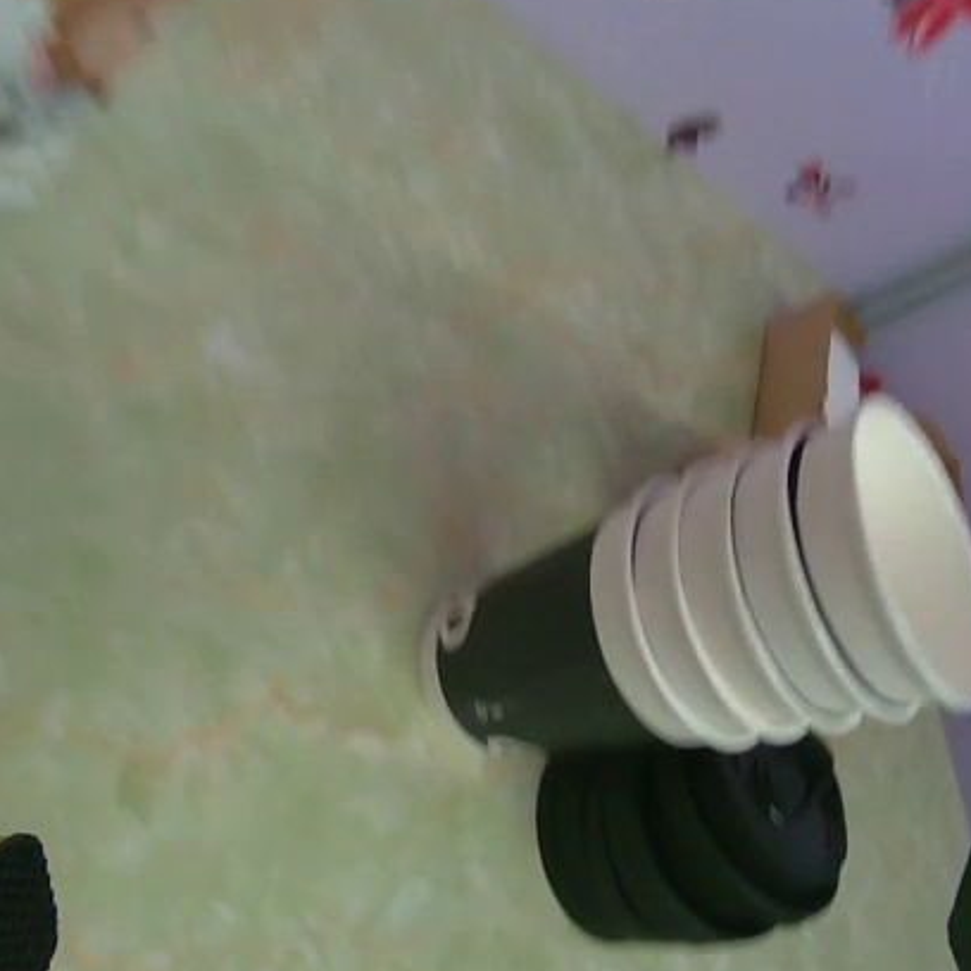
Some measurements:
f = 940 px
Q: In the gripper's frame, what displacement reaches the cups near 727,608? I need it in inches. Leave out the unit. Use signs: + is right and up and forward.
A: [+2.4, -2.7, +5.6]
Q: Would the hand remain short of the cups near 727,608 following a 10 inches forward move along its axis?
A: No
